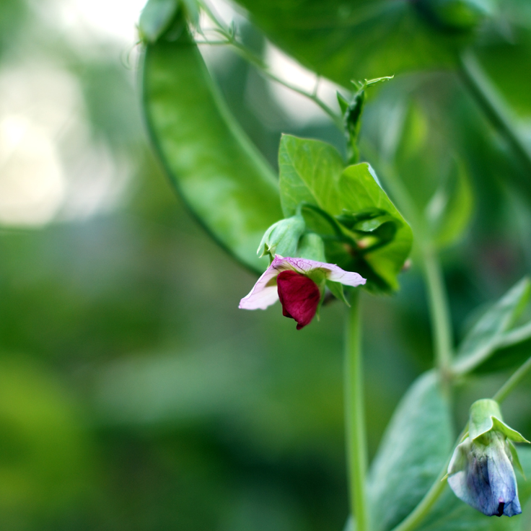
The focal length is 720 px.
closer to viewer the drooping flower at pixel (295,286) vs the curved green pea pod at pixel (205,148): The drooping flower.
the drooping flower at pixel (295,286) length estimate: 2.2 cm.
